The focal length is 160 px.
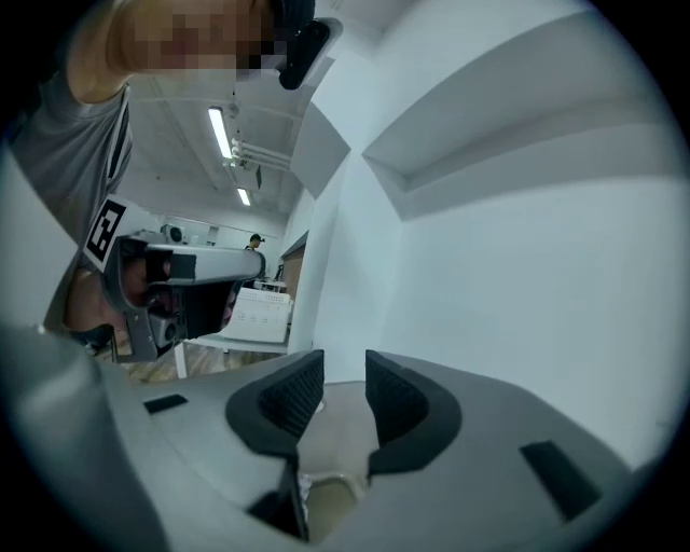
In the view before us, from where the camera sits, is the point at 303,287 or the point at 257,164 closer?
the point at 303,287

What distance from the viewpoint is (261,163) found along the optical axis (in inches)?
80.23

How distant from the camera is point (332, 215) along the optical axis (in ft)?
1.274

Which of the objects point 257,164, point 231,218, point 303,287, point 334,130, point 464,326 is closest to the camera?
point 464,326

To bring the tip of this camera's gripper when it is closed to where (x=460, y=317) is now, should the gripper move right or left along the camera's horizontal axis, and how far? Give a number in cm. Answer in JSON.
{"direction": "right", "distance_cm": 20.4}

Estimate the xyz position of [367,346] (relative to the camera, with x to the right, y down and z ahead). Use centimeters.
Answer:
(5.5, 18.3, 39.2)

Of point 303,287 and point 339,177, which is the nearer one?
point 339,177

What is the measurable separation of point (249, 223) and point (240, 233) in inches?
15.18

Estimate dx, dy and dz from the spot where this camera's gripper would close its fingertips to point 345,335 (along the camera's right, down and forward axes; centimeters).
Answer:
(0.7, 9.1, 26.3)

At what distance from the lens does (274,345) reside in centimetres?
69.9

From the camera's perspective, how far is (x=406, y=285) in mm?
370

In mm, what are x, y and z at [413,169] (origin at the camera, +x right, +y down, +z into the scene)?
(184, -284, 377)

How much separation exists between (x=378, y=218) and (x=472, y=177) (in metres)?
0.228

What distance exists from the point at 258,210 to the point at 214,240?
1.604 metres

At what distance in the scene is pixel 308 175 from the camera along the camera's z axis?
585mm

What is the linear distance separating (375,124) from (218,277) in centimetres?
45.9

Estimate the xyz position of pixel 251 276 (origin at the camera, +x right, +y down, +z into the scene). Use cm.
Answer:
(-7.8, 0.1, 12.5)

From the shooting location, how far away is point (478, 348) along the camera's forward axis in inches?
7.86

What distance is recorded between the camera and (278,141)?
2006 millimetres

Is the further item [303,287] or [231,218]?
[231,218]

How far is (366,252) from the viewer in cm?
38.3

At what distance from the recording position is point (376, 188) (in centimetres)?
38.9

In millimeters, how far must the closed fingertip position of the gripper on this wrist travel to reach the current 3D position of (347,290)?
262

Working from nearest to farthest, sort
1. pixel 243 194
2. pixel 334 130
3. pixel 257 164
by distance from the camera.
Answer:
1. pixel 334 130
2. pixel 257 164
3. pixel 243 194

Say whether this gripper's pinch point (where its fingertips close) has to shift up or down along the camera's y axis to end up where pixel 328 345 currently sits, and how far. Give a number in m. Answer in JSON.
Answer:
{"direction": "down", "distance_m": 0.109}

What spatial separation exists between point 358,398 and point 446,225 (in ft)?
1.119

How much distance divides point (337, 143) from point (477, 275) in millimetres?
454
